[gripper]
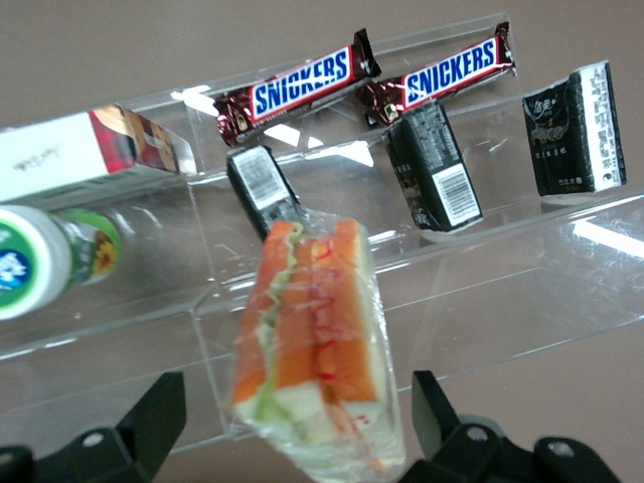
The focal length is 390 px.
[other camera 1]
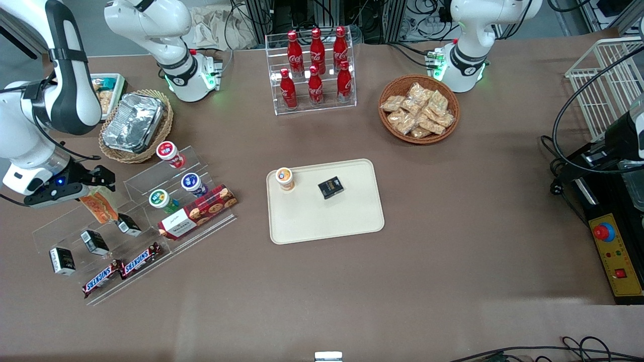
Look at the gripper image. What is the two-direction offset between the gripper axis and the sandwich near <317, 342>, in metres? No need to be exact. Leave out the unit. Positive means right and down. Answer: [0.01, -0.03]
